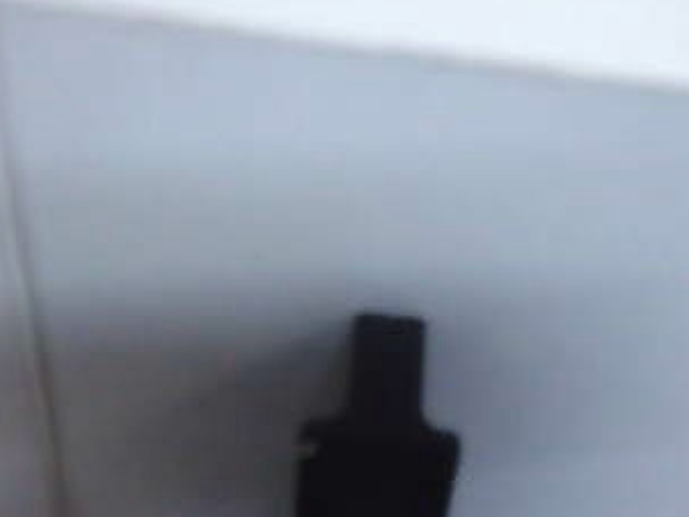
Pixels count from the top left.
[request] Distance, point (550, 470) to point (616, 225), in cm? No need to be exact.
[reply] 3
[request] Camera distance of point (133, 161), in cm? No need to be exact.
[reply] 9
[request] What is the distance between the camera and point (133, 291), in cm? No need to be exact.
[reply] 10
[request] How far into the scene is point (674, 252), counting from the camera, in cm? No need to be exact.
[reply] 9
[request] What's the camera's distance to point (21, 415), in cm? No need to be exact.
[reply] 11
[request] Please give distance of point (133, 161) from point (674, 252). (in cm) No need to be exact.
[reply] 5
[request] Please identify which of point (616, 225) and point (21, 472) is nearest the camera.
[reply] point (616, 225)
